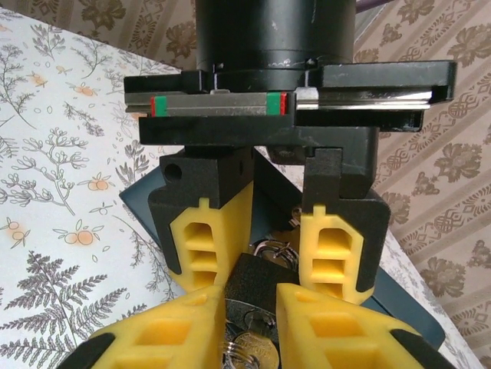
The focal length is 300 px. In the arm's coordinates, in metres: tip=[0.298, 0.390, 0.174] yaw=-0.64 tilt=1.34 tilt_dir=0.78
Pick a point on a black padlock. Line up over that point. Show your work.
Black padlock: pixel (265, 281)
Spot straight below the gripper: (234, 312)
Offset right in the image ≈ 0.010 m
Offset up in the image ≈ 0.012 m
Image right, in the arm's axes = (cos(yaw), sin(yaw)) = (cos(-0.64), sin(-0.64)) = (0.802, -0.597)
Image up, in the arm's axes = (-sin(yaw), cos(yaw)) = (0.597, 0.802)
Move = offset right * image right + offset up * image up = 0.010 * (0.802, -0.597) + 0.012 * (0.597, 0.802) = (0.015, 0.004) m
New position = tip + move = (0.298, 0.390) + (0.015, 0.004) = (0.313, 0.394) m
Distance to move = sqrt(0.015^2 + 0.004^2) = 0.016 m
Already lined up (within 0.02 m)? 0.016 < 0.02, so yes
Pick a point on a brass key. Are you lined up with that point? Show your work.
Brass key: pixel (268, 352)
Spot straight below the gripper: (234, 312)
Offset right in the image ≈ 0.016 m
Offset up in the image ≈ -0.008 m
Image right, in the arm's axes = (cos(yaw), sin(yaw)) = (cos(-0.64), sin(-0.64)) = (0.802, -0.597)
Image up, in the arm's axes = (-sin(yaw), cos(yaw)) = (0.597, 0.802)
Move = offset right * image right + offset up * image up = 0.016 * (0.802, -0.597) + (-0.008) * (0.597, 0.802) = (0.008, -0.016) m
New position = tip + move = (0.298, 0.390) + (0.008, -0.016) = (0.306, 0.374) m
Distance to move = sqrt(0.008^2 + (-0.016)^2) = 0.018 m
Lined up (within 0.02 m)? 0.018 < 0.02, so yes
